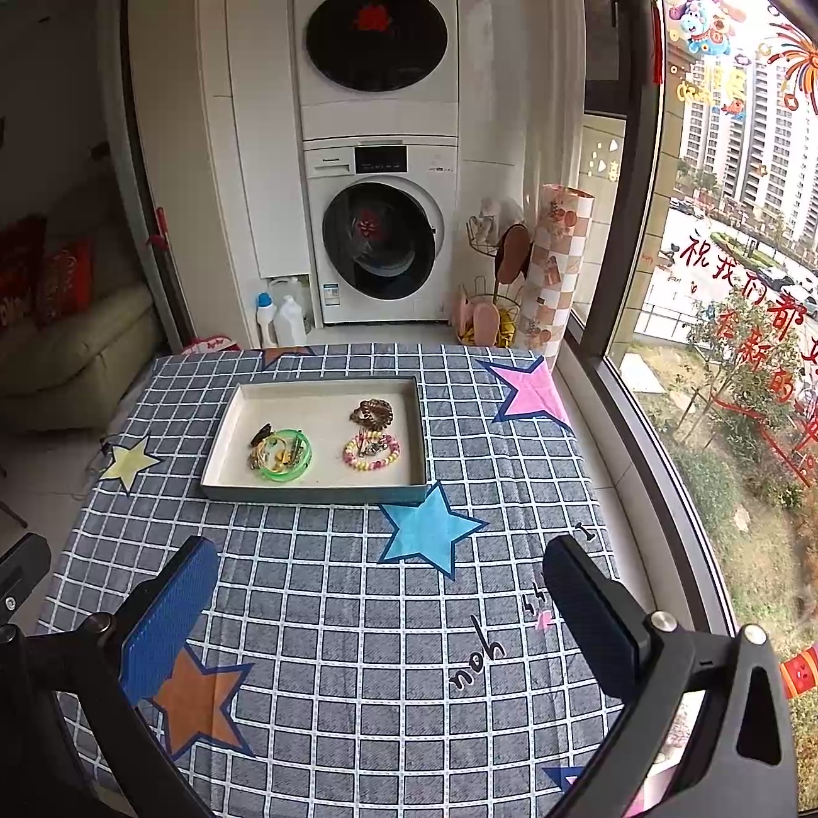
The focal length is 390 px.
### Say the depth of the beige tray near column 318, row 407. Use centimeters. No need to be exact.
60

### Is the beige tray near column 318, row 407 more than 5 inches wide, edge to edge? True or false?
true

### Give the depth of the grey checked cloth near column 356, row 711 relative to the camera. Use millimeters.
303

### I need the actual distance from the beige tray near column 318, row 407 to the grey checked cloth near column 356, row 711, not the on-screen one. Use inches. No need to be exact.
17

